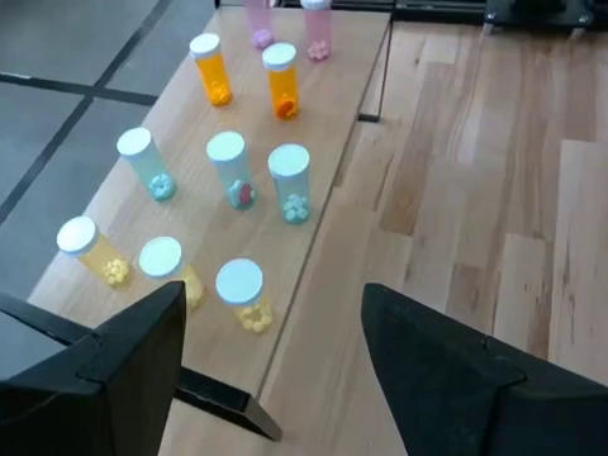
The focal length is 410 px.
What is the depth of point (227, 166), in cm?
28.1
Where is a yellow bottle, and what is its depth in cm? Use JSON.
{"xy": [204, 46], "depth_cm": 34.8}
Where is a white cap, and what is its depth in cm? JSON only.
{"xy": [240, 278], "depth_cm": 22.7}
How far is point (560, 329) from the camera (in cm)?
37.0
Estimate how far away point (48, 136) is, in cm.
198.0
